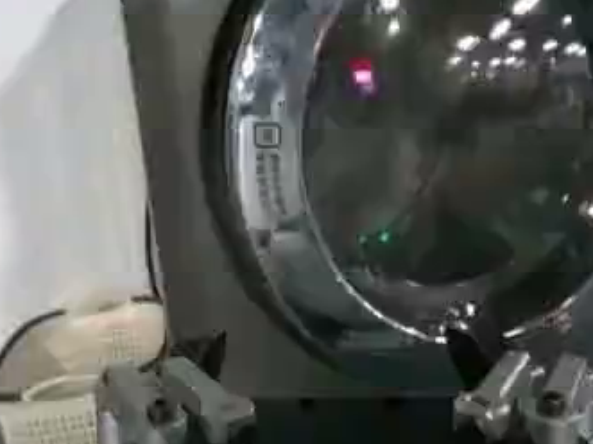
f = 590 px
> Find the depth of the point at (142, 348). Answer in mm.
~1154 millimeters
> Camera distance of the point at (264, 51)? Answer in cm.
~52.5 centimeters
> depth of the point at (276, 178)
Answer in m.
~0.544 meters
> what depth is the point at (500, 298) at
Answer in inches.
~26.3 inches
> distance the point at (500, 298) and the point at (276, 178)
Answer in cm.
~30.7 centimeters
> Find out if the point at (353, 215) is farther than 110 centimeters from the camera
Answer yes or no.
No
